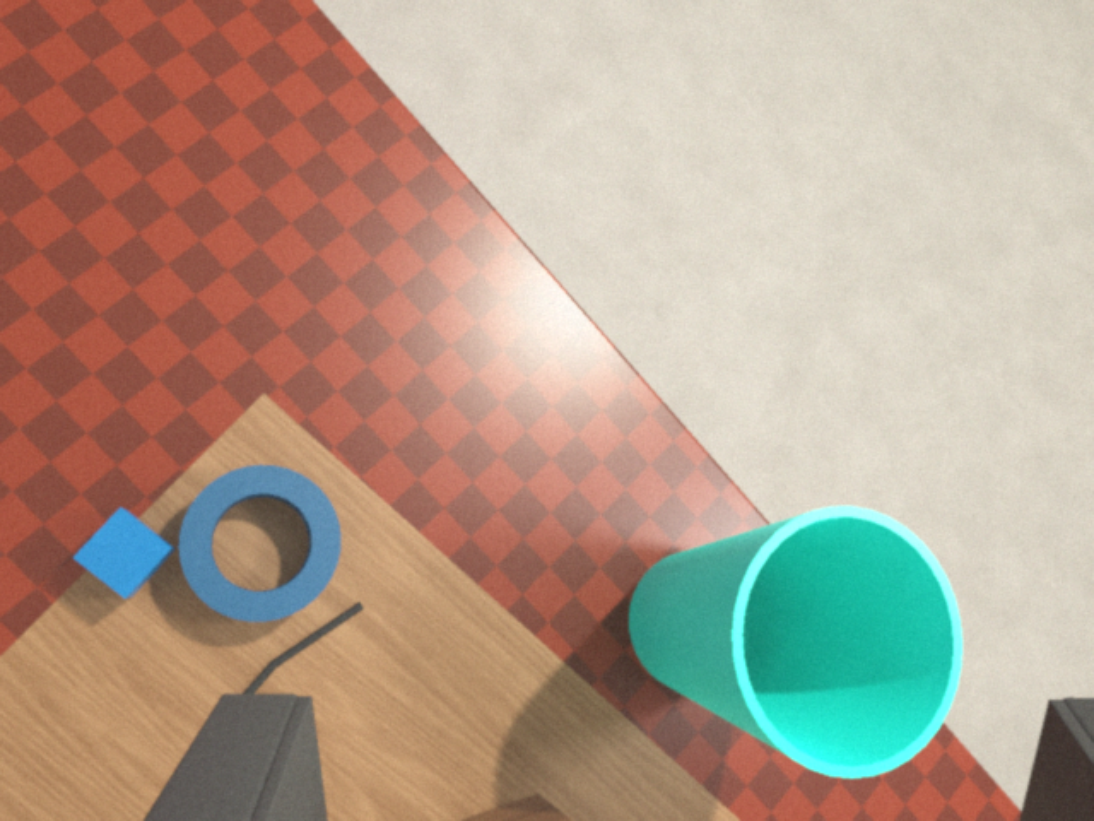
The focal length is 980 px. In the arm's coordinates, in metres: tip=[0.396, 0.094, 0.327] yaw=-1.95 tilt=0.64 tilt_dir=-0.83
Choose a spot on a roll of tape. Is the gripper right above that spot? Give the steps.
Roll of tape: pixel (260, 488)
Going straight down, the gripper lands at: (357, 623)
Gap right in the image ≈ -0.035 m
Gap up in the image ≈ 0.045 m
Image right, in the arm's axes = (cos(yaw), sin(yaw)) = (cos(-1.95), sin(-1.95)) = (-0.370, -0.929)
Image up, in the arm's axes = (-sin(yaw), cos(yaw)) = (0.929, -0.370)
Move = gap right × image right + gap up × image up = -0.035 × (-0.370, -0.929) + 0.045 × (0.929, -0.370) = (0.055, 0.016) m
Target = tip + move = (0.396, 0.094) + (0.055, 0.016) = (0.451, 0.110) m
Distance to move = √(0.055² + 0.016²) = 0.057 m
Lined up (within 0.02 m)? 0.057 ≥ 0.02, so no
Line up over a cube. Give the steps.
Cube: pixel (123, 553)
Going straight down, the gripper lands at: (357, 623)
Gap right in the image ≈ -0.076 m
Gap up in the image ≈ 0.023 m
Image right, in the arm's axes = (cos(yaw), sin(yaw)) = (cos(-1.95), sin(-1.95)) = (-0.370, -0.929)
Image up, in the arm's axes = (-sin(yaw), cos(yaw)) = (0.929, -0.370)
Move = gap right × image right + gap up × image up = -0.076 × (-0.370, -0.929) + 0.023 × (0.929, -0.370) = (0.049, 0.062) m
Target = tip + move = (0.396, 0.094) + (0.049, 0.062) = (0.445, 0.156) m
Distance to move = √(0.049² + 0.062²) = 0.079 m
Already lined up (within 0.02 m)? 0.079 ≥ 0.02, so no
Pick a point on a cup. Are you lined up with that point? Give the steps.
Cup: pixel (809, 637)
Going straight down, the gripper lands at: (357, 623)
Gap right in the image ≈ 0.156 m
Gap up in the image ≈ -0.005 m
Image right, in the arm's axes = (cos(yaw), sin(yaw)) = (cos(-1.95), sin(-1.95)) = (-0.370, -0.929)
Image up, in the arm's axes = (-sin(yaw), cos(yaw)) = (0.929, -0.370)
Move = gap right × image right + gap up × image up = 0.156 × (-0.370, -0.929) + (-0.005) × (0.929, -0.370) = (-0.062, -0.143) m
Target = tip + move = (0.396, 0.094) + (-0.062, -0.143) = (0.334, -0.049) m
Distance to move = √((-0.062)² + (-0.143)²) = 0.156 m
Lined up (within 0.02 m)? 0.156 ≥ 0.02, so no
